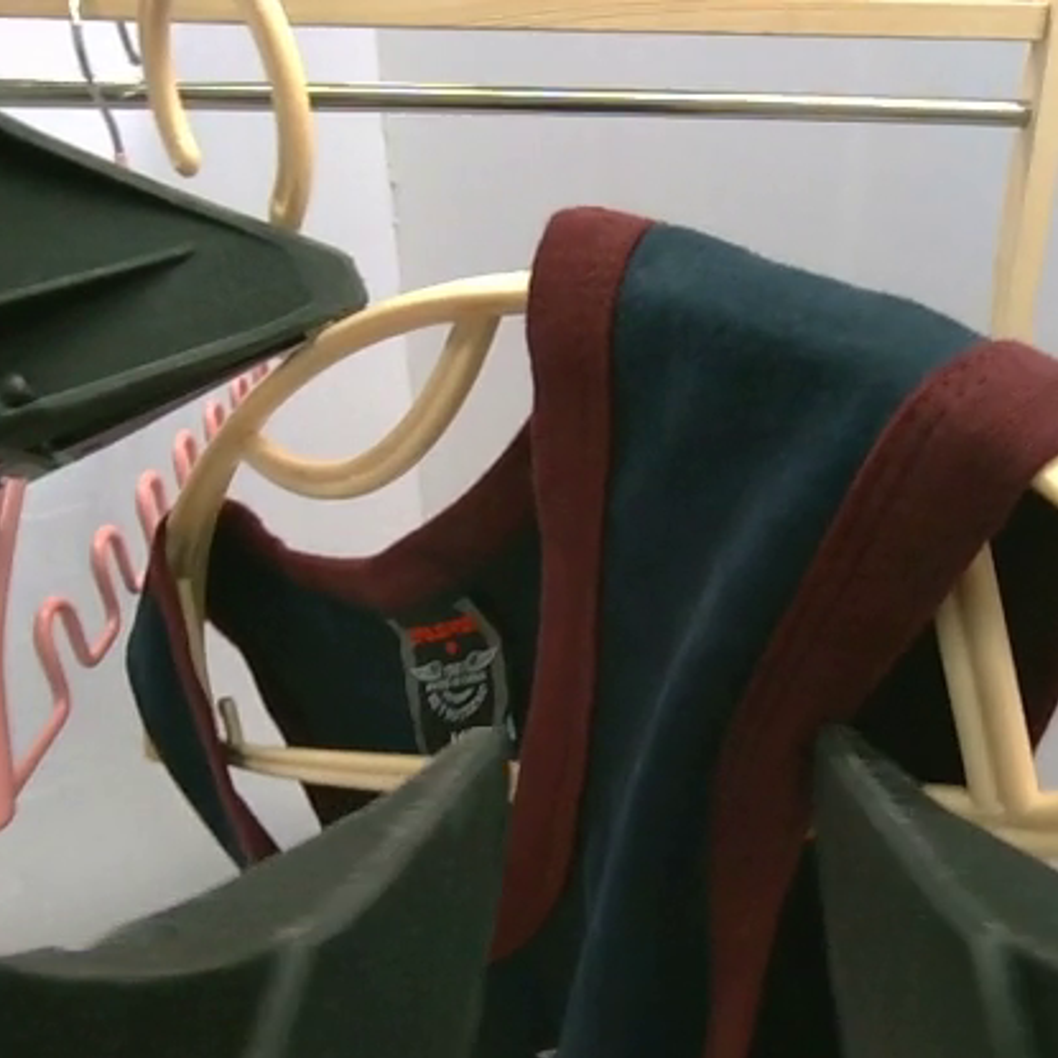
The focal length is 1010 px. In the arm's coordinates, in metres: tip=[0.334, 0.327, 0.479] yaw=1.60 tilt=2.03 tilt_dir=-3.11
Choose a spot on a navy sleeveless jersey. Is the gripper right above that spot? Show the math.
Navy sleeveless jersey: pixel (758, 470)
Where the gripper would land: (657, 809)
Gap right in the picture ≈ 0.014 m
Gap up in the picture ≈ 0.005 m
Picture right, in the arm's axes = (cos(yaw), sin(yaw)) = (cos(1.60), sin(1.60)) = (-0.029, 1.000)
Picture up, in the arm's axes = (-sin(yaw), cos(yaw)) = (-1.000, -0.029)
Move = gap right × picture right + gap up × picture up = 0.014 × (-0.029, 1.000) + 0.005 × (-1.000, -0.029) = (-0.005, 0.014) m
Goal = tip + move = (0.334, 0.327) + (-0.005, 0.014) = (0.329, 0.341) m
Distance to move = √((-0.005)² + 0.014²) = 0.015 m
Lined up (within 0.02 m)? 0.015 < 0.02, so yes
